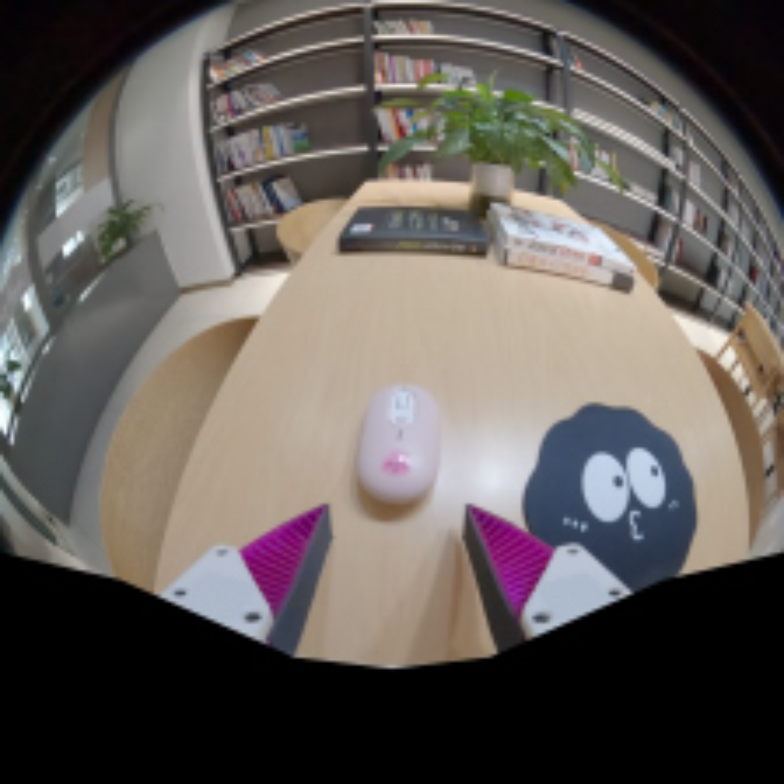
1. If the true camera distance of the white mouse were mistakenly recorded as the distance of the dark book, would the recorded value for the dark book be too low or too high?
too low
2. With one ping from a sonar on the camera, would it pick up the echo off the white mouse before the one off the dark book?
yes
